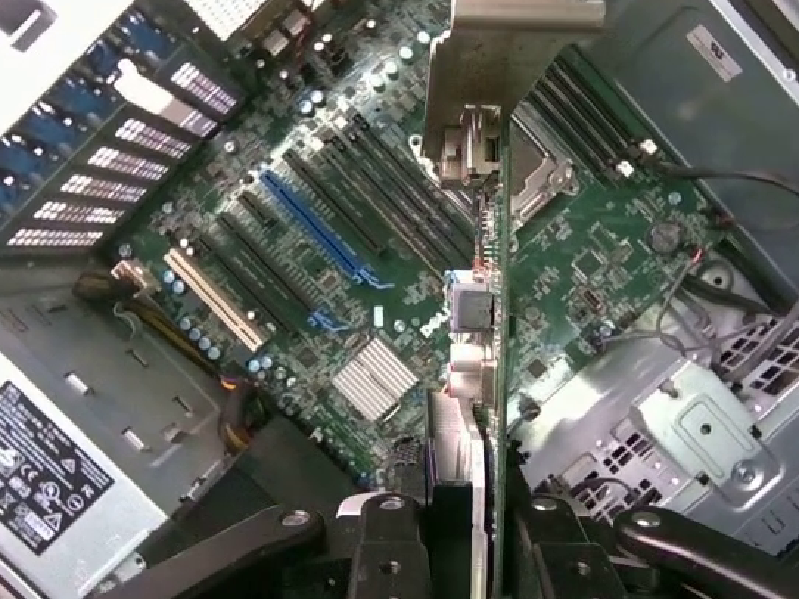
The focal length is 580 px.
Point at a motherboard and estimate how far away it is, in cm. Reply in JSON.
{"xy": [304, 250], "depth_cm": 39.1}
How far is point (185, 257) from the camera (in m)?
0.384
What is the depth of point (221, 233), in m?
0.391
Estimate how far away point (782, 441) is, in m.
0.327
